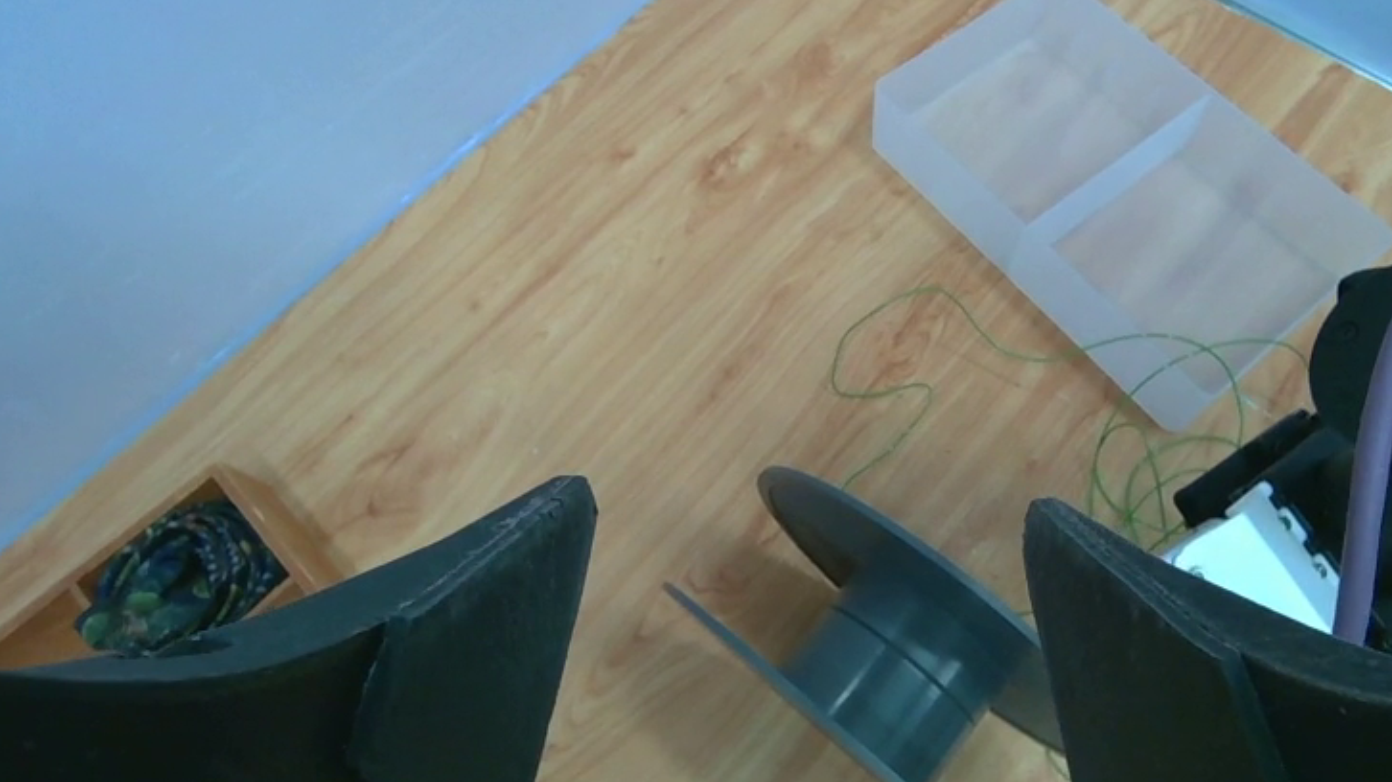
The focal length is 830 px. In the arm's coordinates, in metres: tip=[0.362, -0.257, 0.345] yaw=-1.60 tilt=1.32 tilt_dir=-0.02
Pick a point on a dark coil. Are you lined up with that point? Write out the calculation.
Dark coil: pixel (163, 556)
Spot straight below the gripper: (834, 663)
Gap right in the image ≈ -0.346 m
Gap up in the image ≈ 0.056 m
Image right, in the arm's axes = (cos(yaw), sin(yaw)) = (cos(-1.60), sin(-1.60)) = (-0.029, -1.000)
Image up, in the arm's axes = (-sin(yaw), cos(yaw)) = (1.000, -0.029)
Move = gap right * image right + gap up * image up = -0.346 * (-0.029, -1.000) + 0.056 * (1.000, -0.029) = (0.066, 0.344) m
New position = tip + move = (0.362, -0.257) + (0.066, 0.344) = (0.428, 0.087) m
Distance to move = sqrt(0.066^2 + 0.344^2) = 0.350 m
Lined up (within 0.02 m)? 0.350 >= 0.02, so no
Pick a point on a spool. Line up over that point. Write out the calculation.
Spool: pixel (923, 654)
Spot straight below the gripper: (834, 663)
Gap right in the image ≈ 0.035 m
Gap up in the image ≈ 0.004 m
Image right, in the arm's axes = (cos(yaw), sin(yaw)) = (cos(-1.60), sin(-1.60)) = (-0.029, -1.000)
Image up, in the arm's axes = (-sin(yaw), cos(yaw)) = (1.000, -0.029)
Move = gap right * image right + gap up * image up = 0.035 * (-0.029, -1.000) + 0.004 * (1.000, -0.029) = (0.003, -0.035) m
New position = tip + move = (0.362, -0.257) + (0.003, -0.035) = (0.365, -0.292) m
Distance to move = sqrt(0.003^2 + (-0.035)^2) = 0.035 m
Already lined up (within 0.02 m)? 0.035 >= 0.02, so no
